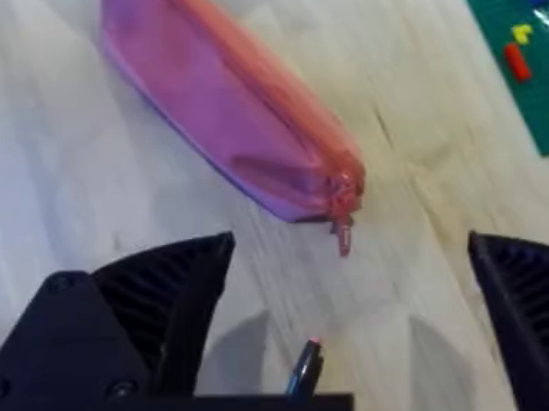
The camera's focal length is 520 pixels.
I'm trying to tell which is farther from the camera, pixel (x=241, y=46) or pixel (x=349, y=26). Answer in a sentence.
Out of pixel (x=241, y=46) and pixel (x=349, y=26), the one further from the camera is pixel (x=349, y=26).
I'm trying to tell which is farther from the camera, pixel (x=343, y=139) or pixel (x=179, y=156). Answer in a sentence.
Out of pixel (x=343, y=139) and pixel (x=179, y=156), the one further from the camera is pixel (x=179, y=156).
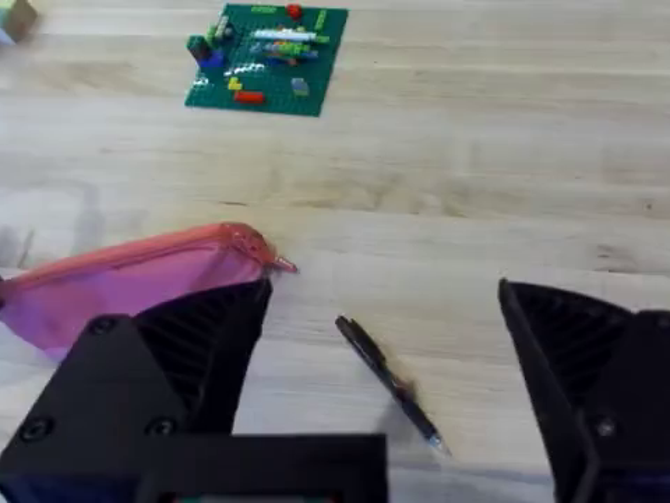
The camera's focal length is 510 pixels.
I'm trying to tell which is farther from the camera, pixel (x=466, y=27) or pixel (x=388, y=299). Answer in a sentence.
Out of pixel (x=466, y=27) and pixel (x=388, y=299), the one further from the camera is pixel (x=466, y=27).
